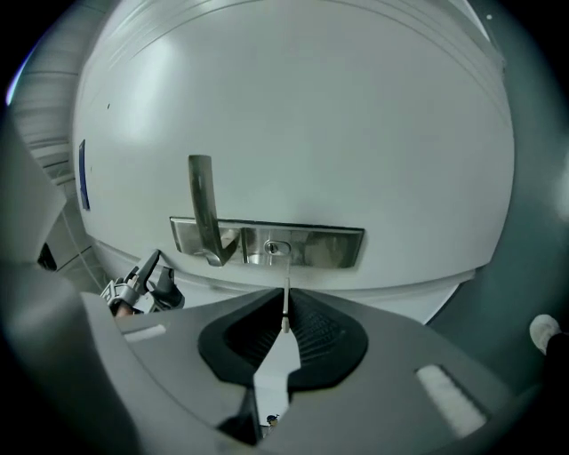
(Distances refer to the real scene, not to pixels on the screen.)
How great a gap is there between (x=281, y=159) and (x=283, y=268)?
177mm

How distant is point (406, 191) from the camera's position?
0.573ft

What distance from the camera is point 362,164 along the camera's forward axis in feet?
0.545

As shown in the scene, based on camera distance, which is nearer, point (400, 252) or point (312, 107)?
point (312, 107)

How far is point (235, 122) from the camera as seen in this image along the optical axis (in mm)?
150

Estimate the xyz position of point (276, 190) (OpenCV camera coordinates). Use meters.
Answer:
(-0.016, -0.049, 0.185)

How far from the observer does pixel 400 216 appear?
0.191m

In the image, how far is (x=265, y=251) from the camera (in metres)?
0.212

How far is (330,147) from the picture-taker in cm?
16.0

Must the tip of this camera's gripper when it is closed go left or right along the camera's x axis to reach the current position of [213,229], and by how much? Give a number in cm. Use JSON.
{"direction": "left", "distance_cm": 7.5}

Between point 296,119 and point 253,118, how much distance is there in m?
0.057

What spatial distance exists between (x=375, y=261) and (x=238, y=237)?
0.828 ft

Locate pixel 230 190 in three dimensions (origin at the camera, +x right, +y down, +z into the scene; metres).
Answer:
(-0.086, -0.051, 0.186)

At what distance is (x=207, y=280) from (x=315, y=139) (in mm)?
419

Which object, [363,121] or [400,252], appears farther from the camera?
[400,252]

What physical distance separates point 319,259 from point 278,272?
0.078 m

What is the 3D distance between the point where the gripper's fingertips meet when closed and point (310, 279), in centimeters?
15.1

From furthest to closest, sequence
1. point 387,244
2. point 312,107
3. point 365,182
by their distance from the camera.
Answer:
point 387,244 > point 365,182 > point 312,107

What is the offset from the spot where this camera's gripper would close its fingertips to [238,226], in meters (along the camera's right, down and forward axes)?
(-0.070, -0.051, 0.093)

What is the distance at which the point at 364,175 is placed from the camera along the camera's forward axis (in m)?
0.171

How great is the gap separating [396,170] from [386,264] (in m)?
0.178

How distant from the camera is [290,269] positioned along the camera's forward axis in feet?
0.760

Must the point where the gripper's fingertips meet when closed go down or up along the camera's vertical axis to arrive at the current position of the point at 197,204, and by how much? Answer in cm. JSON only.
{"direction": "up", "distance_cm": 7.4}

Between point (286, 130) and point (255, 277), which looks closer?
point (286, 130)

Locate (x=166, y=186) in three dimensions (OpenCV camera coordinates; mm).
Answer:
(-216, -69, 184)

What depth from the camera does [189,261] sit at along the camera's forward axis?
23.9 centimetres

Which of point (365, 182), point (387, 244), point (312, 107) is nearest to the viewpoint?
point (312, 107)
